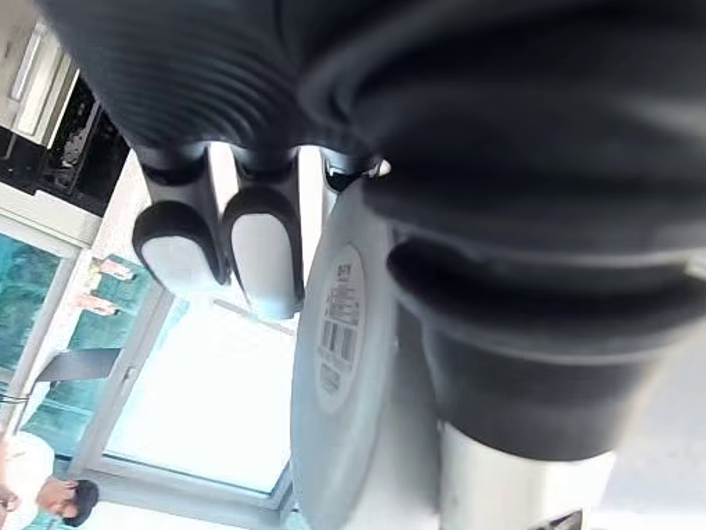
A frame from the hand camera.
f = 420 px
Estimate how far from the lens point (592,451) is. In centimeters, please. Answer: 6.1 centimeters.
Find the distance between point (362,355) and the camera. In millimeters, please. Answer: 81 millimeters.
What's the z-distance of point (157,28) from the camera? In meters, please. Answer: 0.064 meters.
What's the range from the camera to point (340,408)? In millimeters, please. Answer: 88 millimeters.
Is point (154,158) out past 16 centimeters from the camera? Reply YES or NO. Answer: NO.
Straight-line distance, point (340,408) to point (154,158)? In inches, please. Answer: 2.8 inches.
